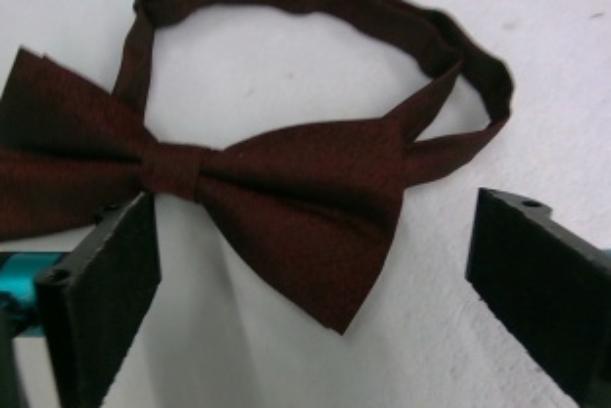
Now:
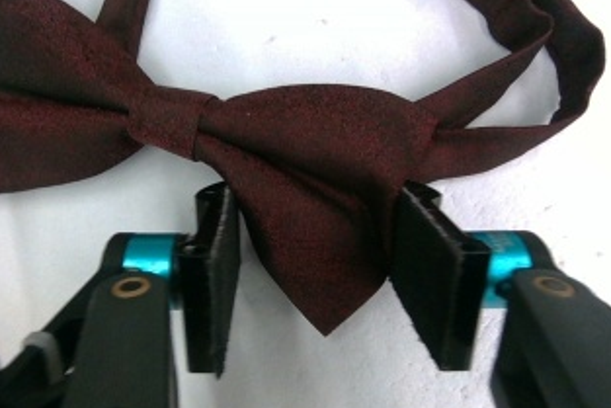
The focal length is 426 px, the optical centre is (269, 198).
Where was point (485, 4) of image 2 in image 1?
[412, 49]
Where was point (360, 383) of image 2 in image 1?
[358, 372]
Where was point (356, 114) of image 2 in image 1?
[324, 138]
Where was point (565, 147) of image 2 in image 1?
[496, 151]
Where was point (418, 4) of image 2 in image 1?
[363, 58]
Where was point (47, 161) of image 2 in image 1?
[67, 202]
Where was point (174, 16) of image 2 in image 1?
[171, 81]
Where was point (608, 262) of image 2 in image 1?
hidden
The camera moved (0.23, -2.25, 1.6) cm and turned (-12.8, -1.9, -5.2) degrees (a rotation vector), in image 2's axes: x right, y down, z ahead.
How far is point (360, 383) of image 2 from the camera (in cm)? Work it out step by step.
Match in image 1: (358, 372)
Lens distortion: small
Without the rotation = (358, 372) rotated by (12.8, 1.9, 5.2) degrees = (356, 277)
Shift in y = 277 - 383 = -106 px
Pixels from centre = 277 - 198 = 79 px
Depth = (focal length × move down - pixels from centre × move ahead) / shift = (426 × (-2.25) - 79 × 1.6) / (-106) = (-958.5 - 126.4) / (-106) = -1084.9 / (-106) = 10.2 cm
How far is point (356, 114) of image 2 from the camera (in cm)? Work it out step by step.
Match in image 1: (324, 138)
Lens distortion: small
Without the rotation = (324, 138) rotated by (12.8, 1.9, 5.2) degrees = (352, 42)
Shift in y = 42 - 114 = -72 px
Pixels from centre = 42 - 198 = -156 px
Depth = (focal length × move down - pixels from centre × move ahead) / shift = (426 × (-2.25) - (-156) × 1.6) / (-72) = (-958.5 - (-249.6)) / (-72) = -708.9 / (-72) = 9.8 cm
